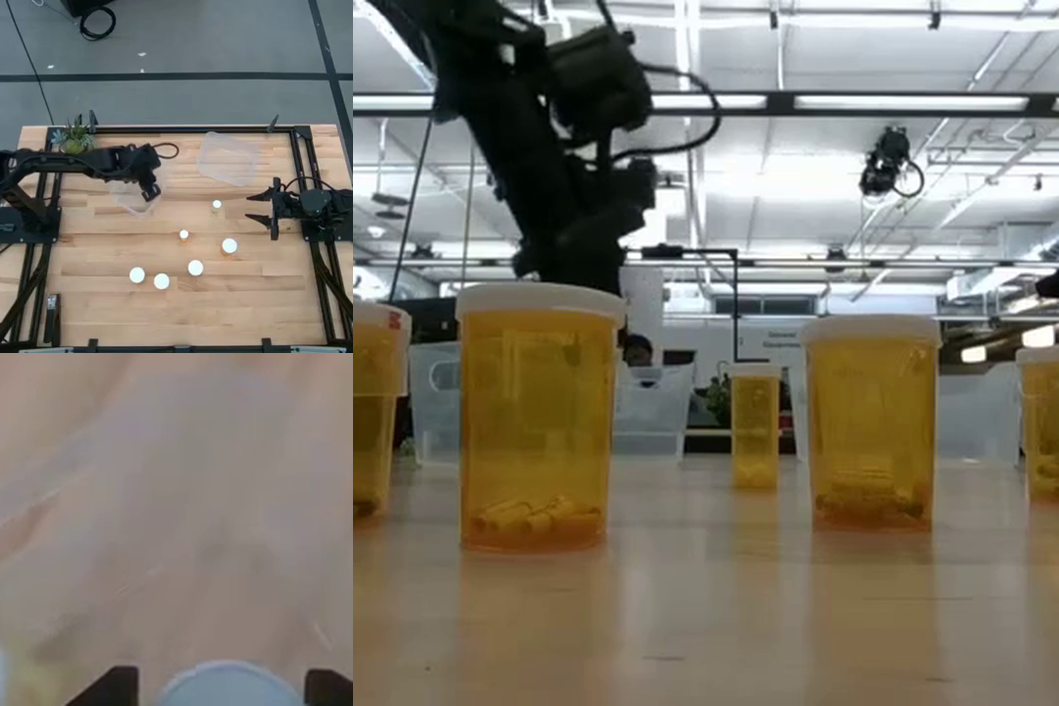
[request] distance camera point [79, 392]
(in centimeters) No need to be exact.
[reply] 22cm
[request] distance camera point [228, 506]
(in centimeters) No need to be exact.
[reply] 20cm
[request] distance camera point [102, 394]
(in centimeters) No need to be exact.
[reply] 22cm
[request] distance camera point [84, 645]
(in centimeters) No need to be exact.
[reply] 20cm
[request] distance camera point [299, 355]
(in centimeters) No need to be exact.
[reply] 21cm
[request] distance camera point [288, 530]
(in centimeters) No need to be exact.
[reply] 20cm
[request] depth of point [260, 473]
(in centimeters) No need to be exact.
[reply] 21cm
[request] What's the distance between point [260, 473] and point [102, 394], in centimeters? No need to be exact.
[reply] 5cm
